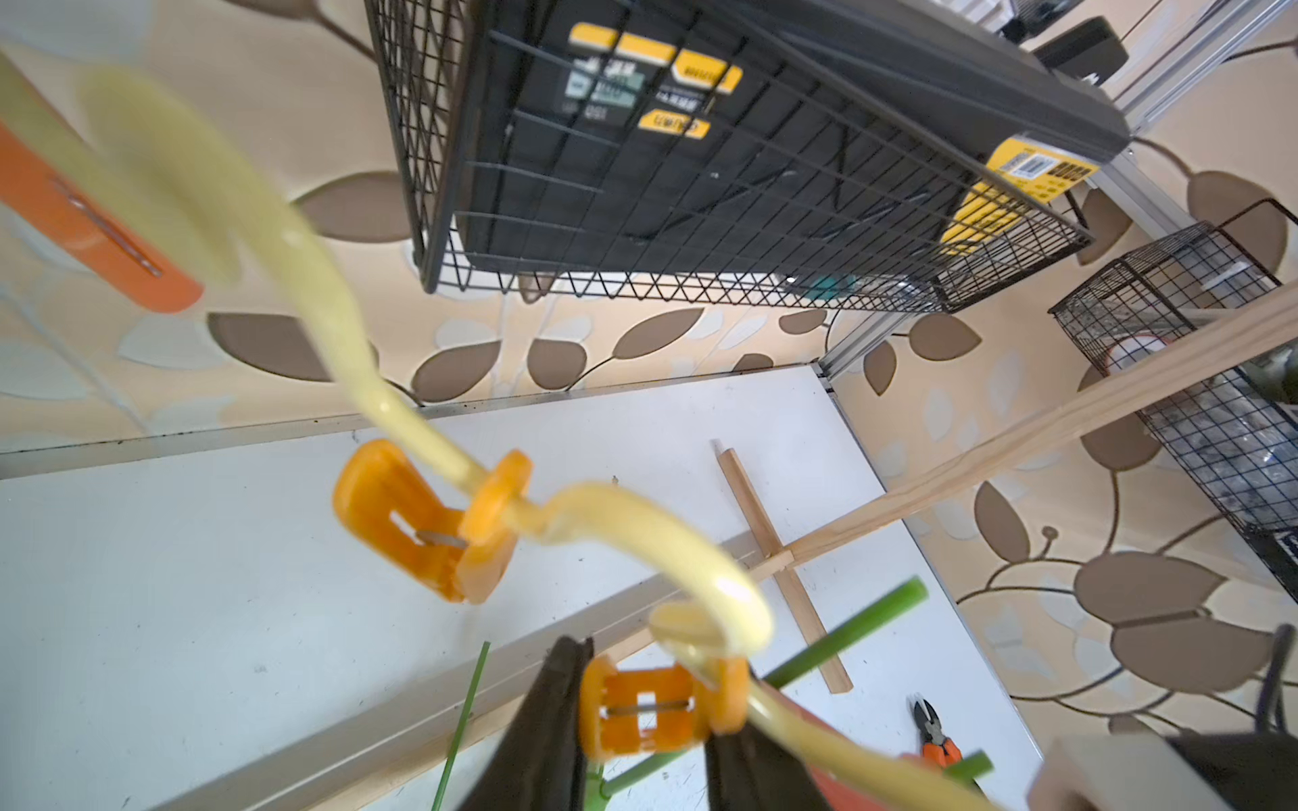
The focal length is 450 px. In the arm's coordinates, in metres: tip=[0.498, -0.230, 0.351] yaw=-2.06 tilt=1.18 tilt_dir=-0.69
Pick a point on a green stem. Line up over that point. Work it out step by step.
Green stem: pixel (466, 707)
Going straight down, the gripper lands at: (647, 660)
Offset right in the image ≈ 0.005 m, ignoring height (the point only appears left of the landing spot because of the viewpoint)
Offset up in the image ≈ 0.024 m, ignoring height (the point only appears below the landing spot because of the viewpoint)
Image right, in the arm's axes = (cos(yaw), sin(yaw)) = (cos(-2.06), sin(-2.06)) = (-0.470, -0.883)
Image up, in the arm's axes = (-sin(yaw), cos(yaw)) = (0.883, -0.470)
Move = offset right * image right + offset up * image up = 0.005 * (-0.470, -0.883) + 0.024 * (0.883, -0.470) = (0.019, -0.016) m
Target = tip + move = (0.498, -0.230) + (0.019, -0.016) = (0.517, -0.246) m
Distance to move = sqrt(0.019^2 + (-0.016)^2) = 0.025 m
Already lined up (within 0.02 m)? 0.025 >= 0.02, so no
